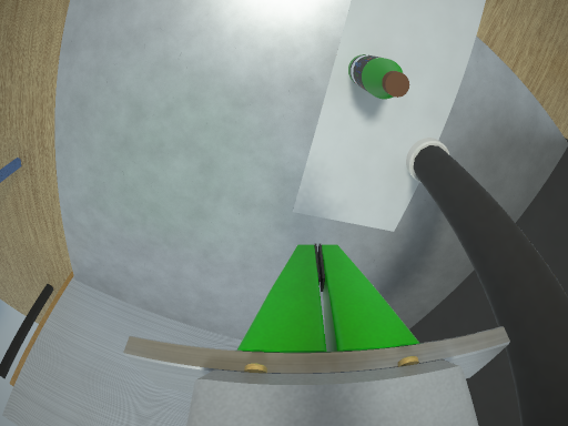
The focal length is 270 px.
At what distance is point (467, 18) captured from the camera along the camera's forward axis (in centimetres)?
31.6

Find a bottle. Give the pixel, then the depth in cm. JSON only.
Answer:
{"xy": [378, 77], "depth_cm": 28.5}

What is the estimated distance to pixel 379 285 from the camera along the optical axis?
69.1 centimetres

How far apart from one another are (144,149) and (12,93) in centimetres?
177.7

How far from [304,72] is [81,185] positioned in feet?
1.827

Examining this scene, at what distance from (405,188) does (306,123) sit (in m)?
0.240

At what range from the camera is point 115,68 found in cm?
38.7

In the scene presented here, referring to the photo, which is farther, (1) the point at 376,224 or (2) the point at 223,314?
(2) the point at 223,314

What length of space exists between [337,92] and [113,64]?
407 mm

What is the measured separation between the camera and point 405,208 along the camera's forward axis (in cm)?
54.6

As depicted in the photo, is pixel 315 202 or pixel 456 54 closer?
pixel 456 54

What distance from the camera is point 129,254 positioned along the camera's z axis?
65.2 centimetres

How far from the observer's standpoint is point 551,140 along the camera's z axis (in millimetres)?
420

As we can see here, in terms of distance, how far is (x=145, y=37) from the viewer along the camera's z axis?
0.360 metres

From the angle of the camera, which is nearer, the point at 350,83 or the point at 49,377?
the point at 350,83

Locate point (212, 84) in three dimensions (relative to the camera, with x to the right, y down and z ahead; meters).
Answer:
(-0.120, -0.215, 0.416)

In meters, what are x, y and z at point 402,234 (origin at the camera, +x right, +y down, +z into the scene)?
(0.271, 0.050, 0.588)

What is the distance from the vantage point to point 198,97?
427mm
